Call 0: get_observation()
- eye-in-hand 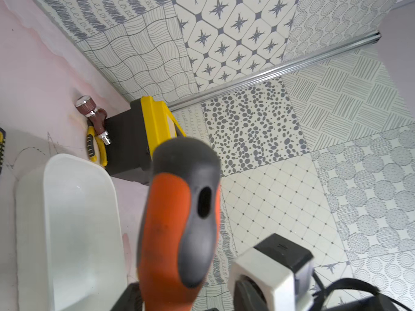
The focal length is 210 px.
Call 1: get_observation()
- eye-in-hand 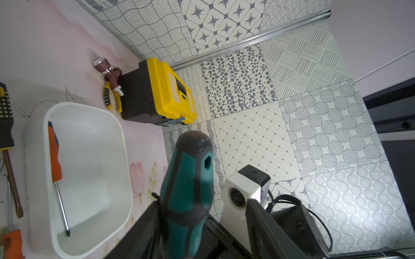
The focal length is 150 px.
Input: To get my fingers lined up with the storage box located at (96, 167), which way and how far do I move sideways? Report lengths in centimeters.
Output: left: 26.0
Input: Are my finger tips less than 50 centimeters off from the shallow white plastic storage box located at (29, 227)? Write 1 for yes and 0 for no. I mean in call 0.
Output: 1
